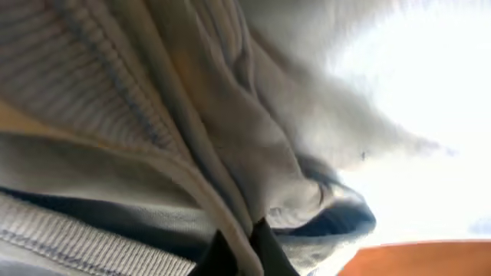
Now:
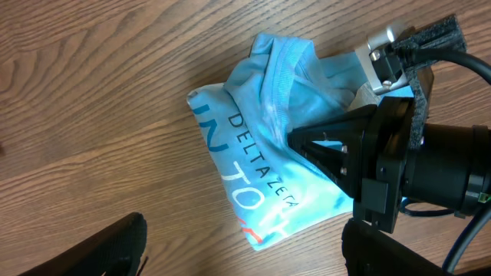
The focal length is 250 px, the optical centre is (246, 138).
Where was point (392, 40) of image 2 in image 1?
moved
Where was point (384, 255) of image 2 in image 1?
on the gripper
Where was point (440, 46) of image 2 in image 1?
moved
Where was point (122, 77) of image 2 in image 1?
out of view
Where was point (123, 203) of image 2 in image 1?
out of view
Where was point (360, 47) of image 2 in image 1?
moved
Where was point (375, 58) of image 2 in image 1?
moved
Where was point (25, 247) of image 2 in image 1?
out of view
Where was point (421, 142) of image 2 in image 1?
out of view
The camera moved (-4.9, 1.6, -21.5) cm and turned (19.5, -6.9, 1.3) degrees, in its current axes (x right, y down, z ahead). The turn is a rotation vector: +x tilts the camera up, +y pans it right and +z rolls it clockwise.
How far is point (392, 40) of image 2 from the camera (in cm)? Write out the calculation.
Match in image 1: it moved, so can't triangulate
Depth ≈ 14.5 cm
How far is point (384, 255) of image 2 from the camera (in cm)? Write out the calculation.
Match in image 1: it moves with the camera, so can't triangulate
Depth ≈ 6.9 cm
